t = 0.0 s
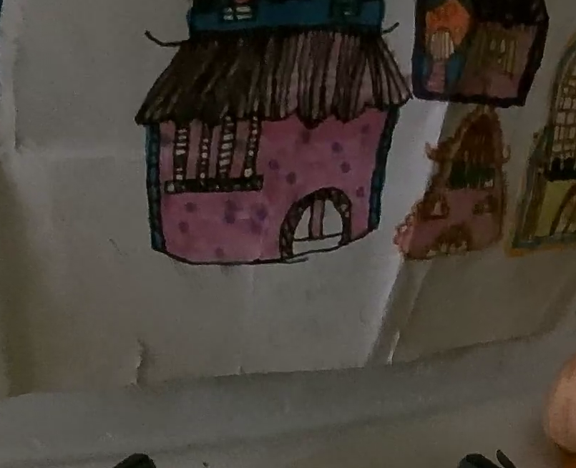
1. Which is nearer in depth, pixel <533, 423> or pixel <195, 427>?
pixel <195, 427>
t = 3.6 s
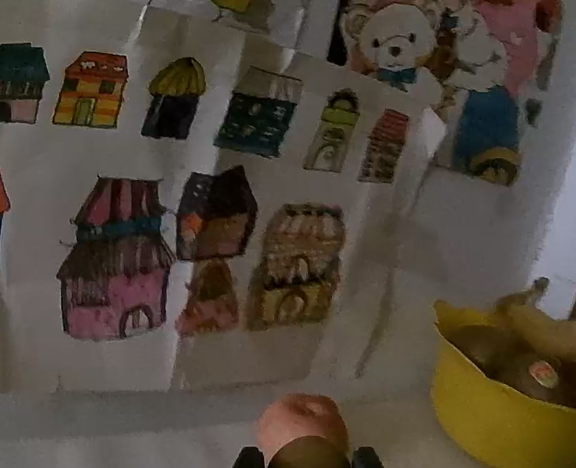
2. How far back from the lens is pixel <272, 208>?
around 39.5 centimeters
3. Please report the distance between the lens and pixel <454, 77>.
around 44.1 centimeters
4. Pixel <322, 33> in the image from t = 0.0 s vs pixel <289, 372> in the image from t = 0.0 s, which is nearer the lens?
pixel <322, 33> in the image from t = 0.0 s
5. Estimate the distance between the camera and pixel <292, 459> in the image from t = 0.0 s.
around 19.2 centimeters
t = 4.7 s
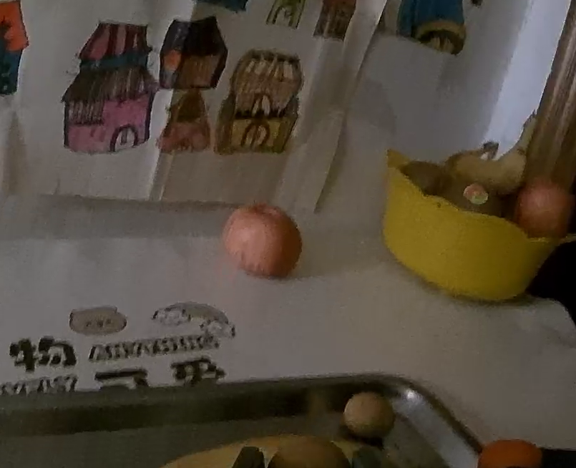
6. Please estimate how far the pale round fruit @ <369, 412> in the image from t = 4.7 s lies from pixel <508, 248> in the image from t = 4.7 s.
around 24.5 centimeters
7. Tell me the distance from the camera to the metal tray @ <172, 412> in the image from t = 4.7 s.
around 27.2 centimeters
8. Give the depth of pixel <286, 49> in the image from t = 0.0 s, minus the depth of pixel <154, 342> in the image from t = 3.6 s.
-22.3 centimeters
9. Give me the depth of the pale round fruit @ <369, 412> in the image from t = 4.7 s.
around 29.3 centimeters
